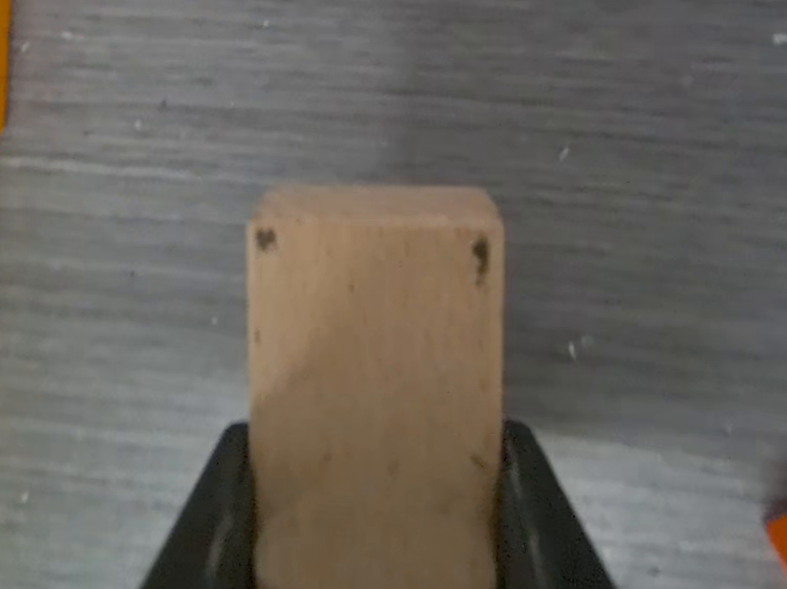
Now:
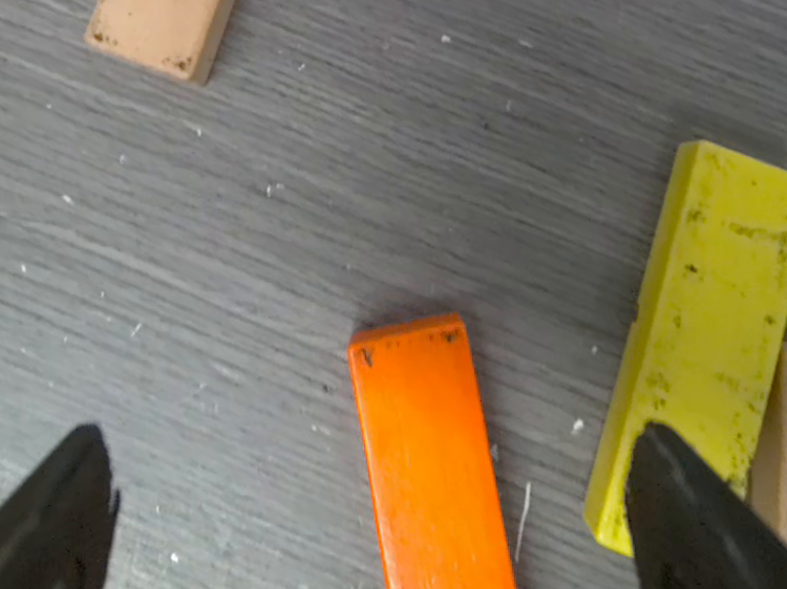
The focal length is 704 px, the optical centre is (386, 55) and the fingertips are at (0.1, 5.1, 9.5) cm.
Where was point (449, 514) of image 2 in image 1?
out of view
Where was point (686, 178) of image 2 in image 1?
out of view
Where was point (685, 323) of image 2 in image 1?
out of view
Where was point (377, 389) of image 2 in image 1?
out of view
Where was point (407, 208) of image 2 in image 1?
out of view
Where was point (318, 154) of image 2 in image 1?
[631, 276]
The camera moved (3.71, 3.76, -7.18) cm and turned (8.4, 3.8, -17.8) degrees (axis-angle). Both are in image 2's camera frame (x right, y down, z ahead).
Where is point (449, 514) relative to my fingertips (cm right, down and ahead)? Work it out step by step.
Match in image 1: out of view, so can't triangulate
Depth ≈ 16.0 cm
Right of the camera ≈ 1.4 cm
Down from the camera ≈ 9.8 cm
From the fingertips = (right, down, depth) - fingertips = (1.4, 9.8, 16.0) - (0.1, 5.1, 9.5) = (1.3, 4.7, 6.5) cm
Would the fingertips close on that exact spot? no
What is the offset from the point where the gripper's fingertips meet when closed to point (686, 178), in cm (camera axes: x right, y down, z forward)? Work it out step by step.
Match in image 1: out of view, so can't triangulate
Depth ≈ 17.1 cm
Right of the camera ≈ 7.3 cm
Down from the camera ≈ 2.8 cm
From the fingertips = (right, down, depth) - fingertips = (7.3, 2.8, 17.1) - (0.1, 5.1, 9.5) = (7.2, -2.3, 7.6) cm
Would the fingertips close on that exact spot? no
